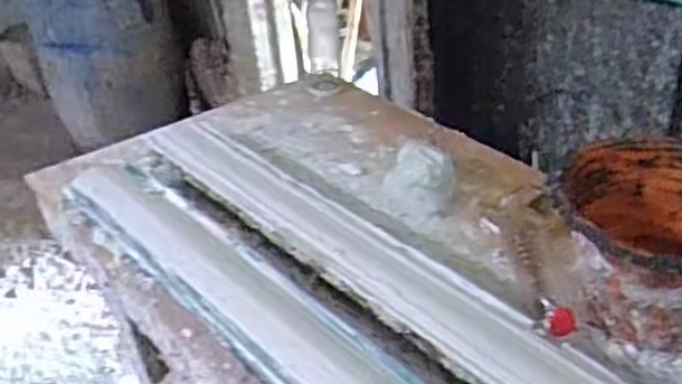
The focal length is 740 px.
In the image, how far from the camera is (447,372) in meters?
0.782

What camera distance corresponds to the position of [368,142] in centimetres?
125.7

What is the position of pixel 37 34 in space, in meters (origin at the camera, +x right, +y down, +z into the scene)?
(-1.064, -0.548, 2.730)

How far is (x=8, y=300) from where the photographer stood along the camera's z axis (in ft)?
7.546

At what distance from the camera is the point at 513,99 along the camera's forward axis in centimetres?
179.0

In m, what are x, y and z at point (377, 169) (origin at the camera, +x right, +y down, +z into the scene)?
(0.057, -0.033, 1.157)

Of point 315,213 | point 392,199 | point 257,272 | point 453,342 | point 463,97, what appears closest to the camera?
point 453,342

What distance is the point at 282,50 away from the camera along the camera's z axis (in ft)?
8.095

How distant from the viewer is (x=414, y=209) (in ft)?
3.496

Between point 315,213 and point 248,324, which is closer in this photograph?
point 248,324

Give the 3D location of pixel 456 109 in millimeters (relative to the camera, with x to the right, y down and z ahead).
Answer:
(307, -216, 1968)

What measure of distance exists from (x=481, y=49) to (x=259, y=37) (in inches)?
34.24

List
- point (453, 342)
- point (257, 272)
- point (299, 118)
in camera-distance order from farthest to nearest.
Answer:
point (299, 118) > point (257, 272) > point (453, 342)

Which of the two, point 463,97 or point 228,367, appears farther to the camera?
point 463,97

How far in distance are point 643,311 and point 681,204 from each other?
0.196 meters

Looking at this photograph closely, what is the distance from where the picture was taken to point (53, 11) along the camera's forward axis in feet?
8.804

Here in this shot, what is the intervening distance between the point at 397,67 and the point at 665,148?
1049 mm

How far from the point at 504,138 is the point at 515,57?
0.206 metres

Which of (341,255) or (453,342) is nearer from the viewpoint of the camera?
(453,342)

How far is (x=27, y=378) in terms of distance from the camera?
2.005m

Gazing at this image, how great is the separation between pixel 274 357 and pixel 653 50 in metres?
1.067

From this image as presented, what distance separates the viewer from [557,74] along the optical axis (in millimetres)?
1670

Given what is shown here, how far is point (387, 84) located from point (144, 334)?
1.137m
